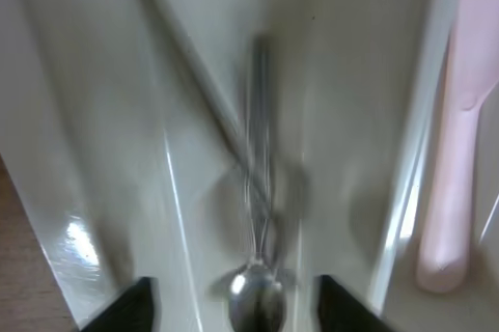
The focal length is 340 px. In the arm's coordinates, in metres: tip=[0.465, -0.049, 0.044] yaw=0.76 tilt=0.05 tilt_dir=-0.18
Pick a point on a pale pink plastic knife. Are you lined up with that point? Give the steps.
Pale pink plastic knife: at (490, 24)
Spot straight below the gripper: (233, 203)
Gap right in the image ~ 0.080 m
Gap up in the image ~ 0.068 m
Image right, in the arm's axes = (cos(yaw), sin(yaw)) = (cos(0.76), sin(0.76)) = (0.725, 0.689)
Image up, in the arm's axes = (-sin(yaw), cos(yaw)) = (-0.689, 0.725)
Move = gap right * image right + gap up * image up = 0.080 * (0.725, 0.689) + 0.068 * (-0.689, 0.725) = (0.011, 0.104) m
New position = tip + move = (0.465, -0.049) + (0.011, 0.104) = (0.476, 0.055) m
Distance to move = sqrt(0.011**2 + 0.104**2) = 0.105 m
Lined up (within 0.02 m)? 0.105 >= 0.02, so no
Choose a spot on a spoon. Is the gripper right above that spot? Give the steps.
Spoon: at (256, 299)
Spot straight below the gripper: (233, 203)
Gap right in the image ~ 0.010 m
Gap up in the image ~ -0.046 m
Image right, in the arm's axes = (cos(yaw), sin(yaw)) = (cos(0.76), sin(0.76)) = (0.725, 0.689)
Image up, in the arm's axes = (-sin(yaw), cos(yaw)) = (-0.689, 0.725)
Move = gap right * image right + gap up * image up = 0.010 * (0.725, 0.689) + (-0.046) * (-0.689, 0.725) = (0.039, -0.026) m
New position = tip + move = (0.465, -0.049) + (0.039, -0.026) = (0.504, -0.075) m
Distance to move = sqrt(0.039**2 + (-0.026)**2) = 0.047 m
Lined up (within 0.02 m)? 0.047 >= 0.02, so no
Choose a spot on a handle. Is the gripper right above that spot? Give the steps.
Handle: at (446, 236)
Spot straight below the gripper: (233, 203)
Gap right in the image ~ 0.093 m
Gap up in the image ~ -0.017 m
Image right, in the arm's axes = (cos(yaw), sin(yaw)) = (cos(0.76), sin(0.76)) = (0.725, 0.689)
Image up, in the arm's axes = (-sin(yaw), cos(yaw)) = (-0.689, 0.725)
Move = gap right * image right + gap up * image up = 0.093 * (0.725, 0.689) + (-0.017) * (-0.689, 0.725) = (0.079, 0.052) m
New position = tip + move = (0.465, -0.049) + (0.079, 0.052) = (0.544, 0.003) m
Distance to move = sqrt(0.079**2 + 0.052**2) = 0.095 m
Lined up (within 0.02 m)? 0.095 >= 0.02, so no
